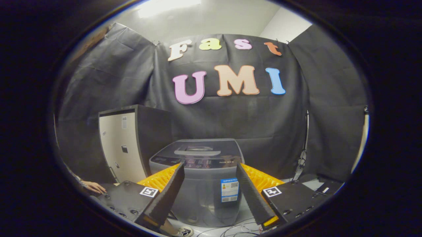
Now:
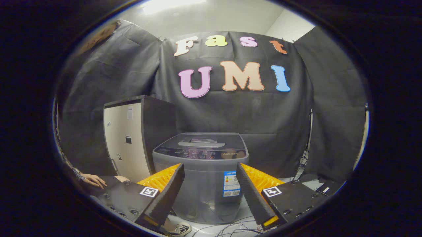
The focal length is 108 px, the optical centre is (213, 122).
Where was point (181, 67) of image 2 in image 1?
[175, 72]
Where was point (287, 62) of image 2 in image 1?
[282, 64]
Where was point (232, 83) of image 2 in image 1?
[226, 87]
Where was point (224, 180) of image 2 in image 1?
[221, 187]
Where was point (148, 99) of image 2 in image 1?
[142, 109]
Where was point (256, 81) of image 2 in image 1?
[250, 85]
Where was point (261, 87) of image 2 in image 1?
[256, 91]
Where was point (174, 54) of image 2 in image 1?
[168, 58]
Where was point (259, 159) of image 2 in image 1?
[256, 162]
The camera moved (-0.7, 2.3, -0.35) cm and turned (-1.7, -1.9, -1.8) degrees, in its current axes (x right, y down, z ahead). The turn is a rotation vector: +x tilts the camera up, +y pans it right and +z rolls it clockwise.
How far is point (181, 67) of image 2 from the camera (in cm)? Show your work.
Match in image 1: (175, 72)
Lens distortion: too large to triangulate
Estimated depth ≈ 81.6 cm
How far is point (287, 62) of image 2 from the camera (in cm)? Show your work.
Match in image 1: (282, 64)
Lens distortion: too large to triangulate
Estimated depth ≈ 68.5 cm
